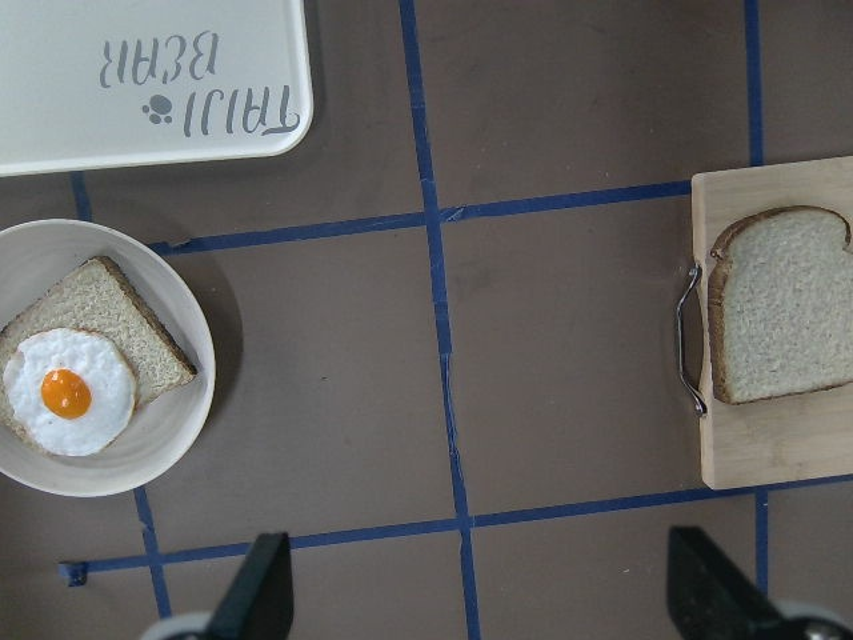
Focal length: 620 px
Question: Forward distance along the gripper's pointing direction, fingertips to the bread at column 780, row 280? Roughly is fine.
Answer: 11 inches.

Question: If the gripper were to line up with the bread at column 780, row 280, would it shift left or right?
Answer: Right.

